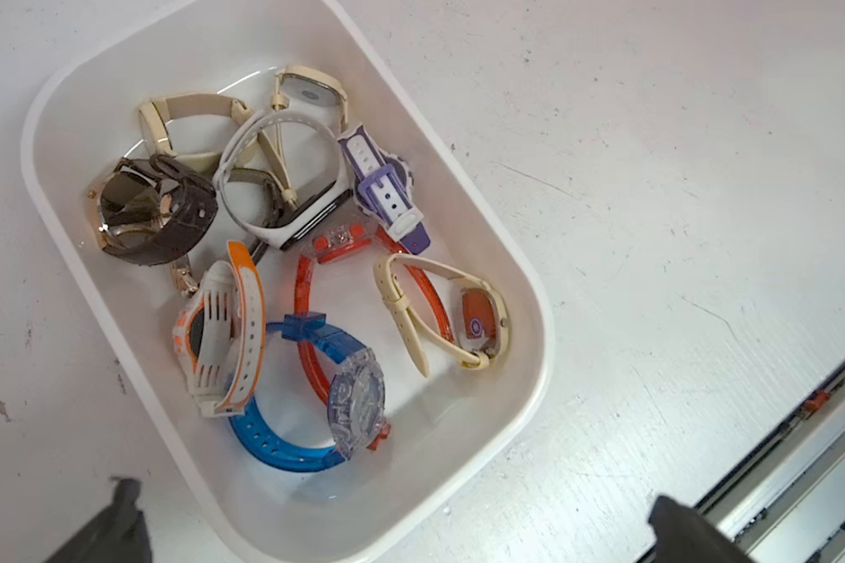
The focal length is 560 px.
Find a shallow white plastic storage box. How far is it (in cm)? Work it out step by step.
Position in the image: (309, 526)
Edges: (143, 22), (437, 505)
Span in pixels = √((437 − 143)² + (505 − 22)²) = 565 px
Physical span ≈ 24.6 cm
Depth = focal length × physical span / span in pixels = 560 × 24.6 / 565 = 24.4 cm
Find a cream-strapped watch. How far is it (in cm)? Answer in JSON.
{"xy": [486, 332], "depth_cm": 28.3}
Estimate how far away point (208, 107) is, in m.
0.319
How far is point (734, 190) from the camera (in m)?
0.337
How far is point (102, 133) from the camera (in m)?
0.287
